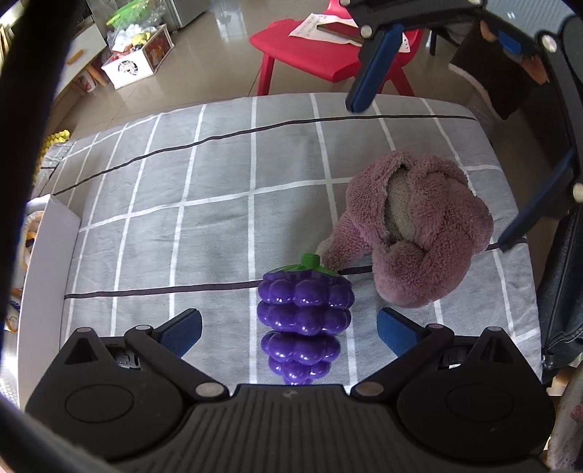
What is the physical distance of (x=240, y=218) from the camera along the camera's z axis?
0.677 ft

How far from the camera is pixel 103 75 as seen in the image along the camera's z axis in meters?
1.17

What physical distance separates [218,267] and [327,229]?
81 mm

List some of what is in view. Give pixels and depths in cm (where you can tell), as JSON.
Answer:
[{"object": "mauve plush toy", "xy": [412, 233]}, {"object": "grey checked cloth", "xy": [164, 204], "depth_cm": 22.9}, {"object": "red chair", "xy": [328, 47], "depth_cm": 43.1}]

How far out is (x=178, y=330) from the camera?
0.353 feet

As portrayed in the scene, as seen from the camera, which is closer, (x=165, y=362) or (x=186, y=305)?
(x=165, y=362)

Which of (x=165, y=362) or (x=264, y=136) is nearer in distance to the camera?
(x=165, y=362)

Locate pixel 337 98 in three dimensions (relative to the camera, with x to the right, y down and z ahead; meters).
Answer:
(0.053, -0.162, 0.253)

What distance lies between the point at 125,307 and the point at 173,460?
0.593 ft

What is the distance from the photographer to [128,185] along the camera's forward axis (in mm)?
253

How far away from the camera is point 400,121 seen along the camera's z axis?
23.5cm

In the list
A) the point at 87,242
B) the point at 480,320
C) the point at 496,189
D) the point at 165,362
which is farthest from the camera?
the point at 87,242

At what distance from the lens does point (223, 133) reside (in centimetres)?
25.7

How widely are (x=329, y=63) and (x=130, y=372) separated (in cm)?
51.7

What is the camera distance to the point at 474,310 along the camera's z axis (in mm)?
157

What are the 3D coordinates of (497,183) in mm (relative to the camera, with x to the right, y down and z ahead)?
(194, -63, 192)

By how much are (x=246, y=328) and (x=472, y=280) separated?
16.4cm

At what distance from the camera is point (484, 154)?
207 mm
